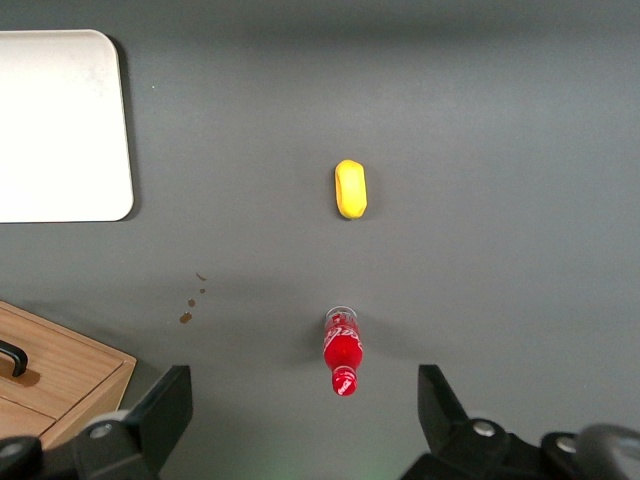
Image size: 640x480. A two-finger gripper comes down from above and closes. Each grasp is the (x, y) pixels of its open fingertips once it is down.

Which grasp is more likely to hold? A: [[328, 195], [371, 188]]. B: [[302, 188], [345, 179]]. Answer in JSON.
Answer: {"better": "A", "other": "finger_hits_object"}

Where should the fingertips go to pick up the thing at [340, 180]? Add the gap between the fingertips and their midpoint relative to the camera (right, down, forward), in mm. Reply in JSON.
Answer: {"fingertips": [[329, 190], [370, 189]], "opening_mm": 59, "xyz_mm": [37, -73, 562]}

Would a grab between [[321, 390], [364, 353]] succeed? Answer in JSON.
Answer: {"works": true}

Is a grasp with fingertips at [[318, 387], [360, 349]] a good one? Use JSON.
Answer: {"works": true}

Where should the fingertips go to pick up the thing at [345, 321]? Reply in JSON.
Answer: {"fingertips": [[322, 369], [363, 365]]}

